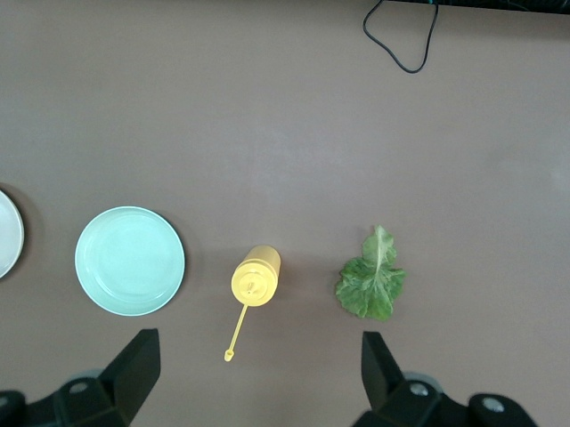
- For the next grasp on the yellow squeeze bottle at x=256, y=276, shift left or shift right?
= left
- In the direction the gripper is pointing, how far off is the yellow squeeze bottle at x=256, y=276 (centimetres)? Number only.
= 29.3
